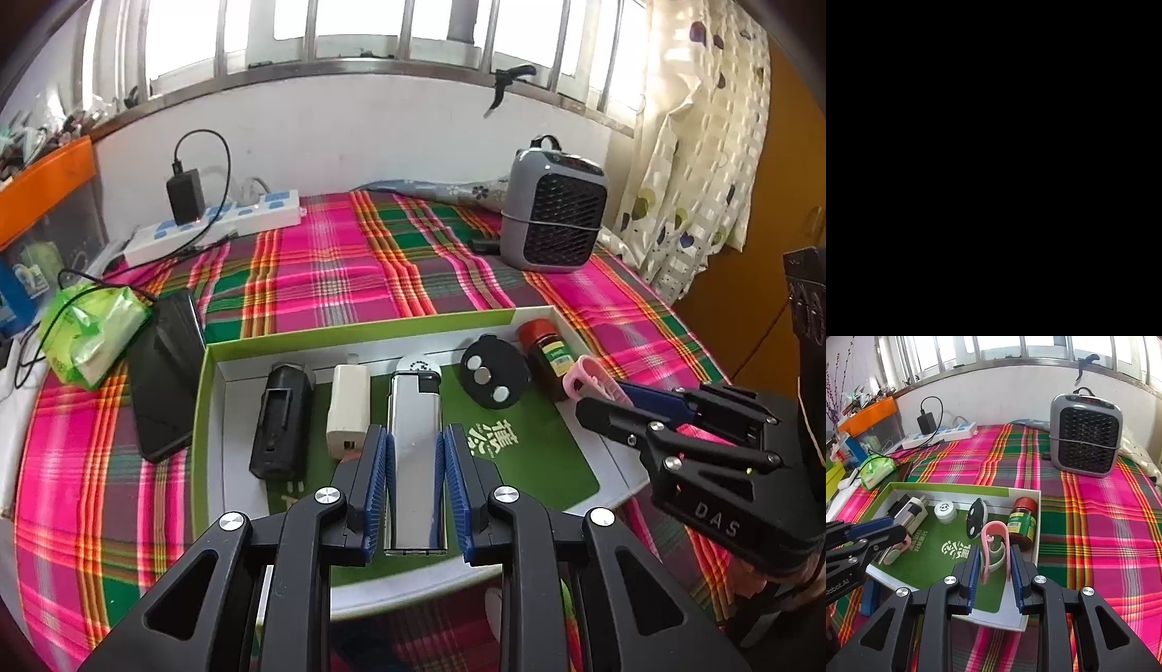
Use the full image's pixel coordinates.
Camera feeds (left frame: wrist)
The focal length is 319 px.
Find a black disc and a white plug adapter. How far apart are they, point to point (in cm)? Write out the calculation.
Black disc: pixel (492, 374), depth ~ 18.9 cm
White plug adapter: pixel (350, 408), depth ~ 14.6 cm
Gap in the image plane ~ 7.9 cm
Depth gap = 18.9 - 14.6 = 4.3 cm
Straight-line distance = sqrt(gap in the image plane**2 + depth gap**2) = sqrt(7.9**2 + 4.3**2) = 9.0 cm
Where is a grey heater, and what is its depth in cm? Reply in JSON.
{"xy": [555, 212], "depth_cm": 26.4}
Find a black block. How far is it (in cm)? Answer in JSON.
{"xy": [284, 418], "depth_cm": 14.6}
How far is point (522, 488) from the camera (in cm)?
16.1
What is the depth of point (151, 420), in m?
0.156
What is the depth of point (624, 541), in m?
0.053
